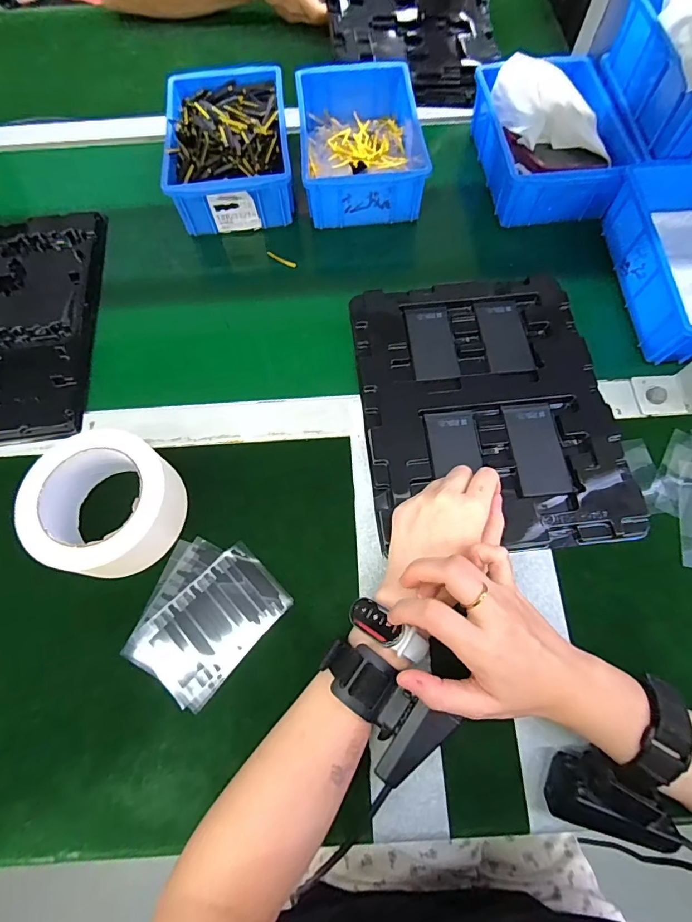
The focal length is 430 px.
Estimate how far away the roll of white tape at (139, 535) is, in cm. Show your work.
Opposite edges: (14, 504), (188, 504)
Real span ≈ 14.3 cm
Apparent span = 188 − 14 = 174 px
Distance = focal length × real span ÷ apparent span = 430 × 14.3 ÷ 174 = 35.3 cm
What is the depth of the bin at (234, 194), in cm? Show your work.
Opposite edges: (227, 68), (227, 234)
Real span ≈ 19.7 cm
Apparent span = 234 − 68 = 166 px
Distance = focal length × real span ÷ apparent span = 430 × 19.7 ÷ 166 = 51.0 cm
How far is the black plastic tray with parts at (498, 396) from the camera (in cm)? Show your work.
Opposite edges: (351, 301), (646, 535)
Real span ≈ 35.5 cm
Apparent span = √((646 − 351)² + (535 − 301)²) = 377 px
Distance = focal length × real span ÷ apparent span = 430 × 35.5 ÷ 377 = 40.5 cm
